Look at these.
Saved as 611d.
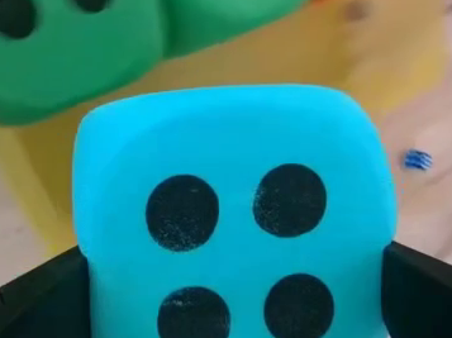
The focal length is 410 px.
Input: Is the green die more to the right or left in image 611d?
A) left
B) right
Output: A
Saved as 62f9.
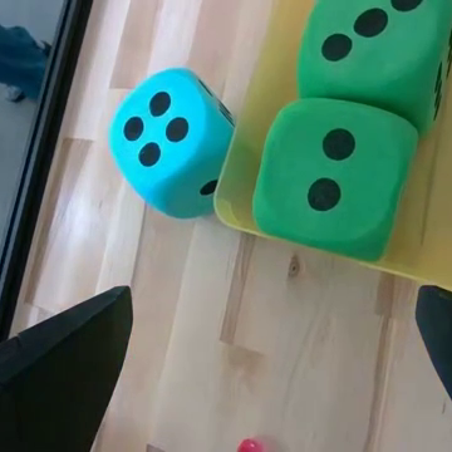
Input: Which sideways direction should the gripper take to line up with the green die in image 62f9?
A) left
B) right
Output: B
